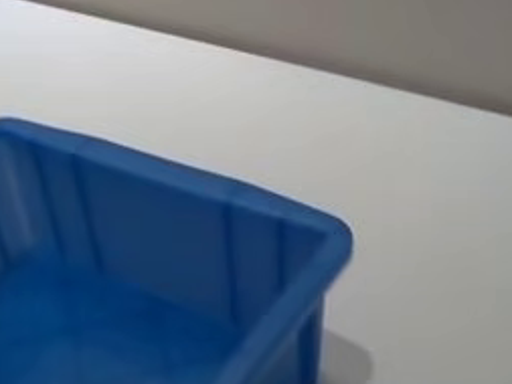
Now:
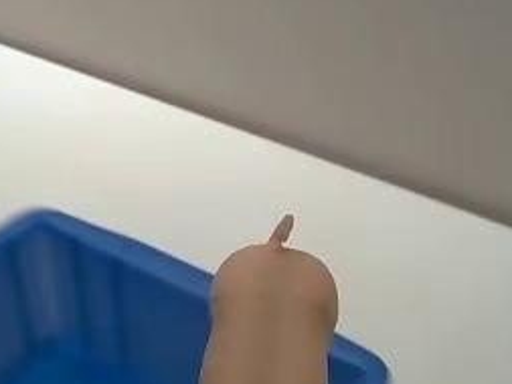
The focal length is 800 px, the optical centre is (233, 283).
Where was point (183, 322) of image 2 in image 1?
[147, 211]
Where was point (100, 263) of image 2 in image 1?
[61, 164]
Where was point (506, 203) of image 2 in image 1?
[473, 85]
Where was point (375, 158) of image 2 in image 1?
[339, 55]
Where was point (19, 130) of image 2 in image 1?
out of view
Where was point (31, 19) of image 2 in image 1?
out of view
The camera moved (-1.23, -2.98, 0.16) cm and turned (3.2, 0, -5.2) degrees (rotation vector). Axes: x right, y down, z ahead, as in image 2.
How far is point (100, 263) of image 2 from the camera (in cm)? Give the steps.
Same point in image 1: (61, 164)
Lens distortion: small
With the camera's turn undone = (61, 164) rotated by (-3.2, 0, 5.2) degrees = (72, 194)
Parallax in y = 194 - 263 = -69 px
Pixels from centre = 194 - 283 = -89 px
Depth = (focal length * move down - pixels from centre * move ahead) / parallax = (800 * (-2.98) - (-89) * 0.16) / (-69) = (-2384 - (-14.24)) / (-69) = -2369.76 / (-69) = 34.3 cm
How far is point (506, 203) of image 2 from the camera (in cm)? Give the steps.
Same point in image 1: (473, 85)
Lens distortion: small
With the camera's turn undone = (473, 85) rotated by (-3.2, 0, 5.2) degrees = (485, 154)
Parallax in y = 154 - 203 = -49 px
Pixels from centre = 154 - 283 = -129 px
Depth = (focal length * move down - pixels from centre * move ahead) / parallax = (800 * (-2.98) - (-129) * 0.16) / (-49) = (-2384 - (-20.64)) / (-49) = -2363.36 / (-49) = 48.2 cm
